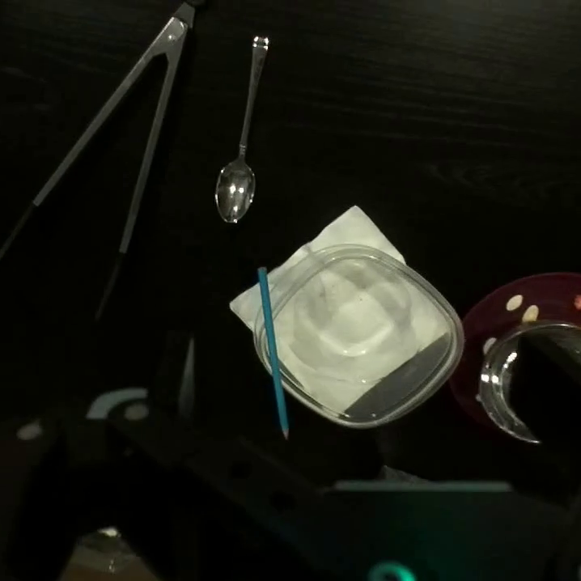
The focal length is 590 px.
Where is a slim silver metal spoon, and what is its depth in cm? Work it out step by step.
Position in the image: (243, 150)
Endpoints: (228, 222), (265, 37)
Size in pixels = √((265 - 228)² + (222 - 37)²) = 189 px
True size ≈ 16.5 cm
Depth = focal length × true size / size in pixels = 590 × 16.5 / 189 = 51.5 cm
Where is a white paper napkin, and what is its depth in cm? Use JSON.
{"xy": [349, 226], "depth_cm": 55.8}
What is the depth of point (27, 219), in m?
0.597
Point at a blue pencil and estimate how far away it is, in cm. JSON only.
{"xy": [273, 353], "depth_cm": 51.3}
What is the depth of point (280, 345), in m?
0.604
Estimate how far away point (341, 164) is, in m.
0.540
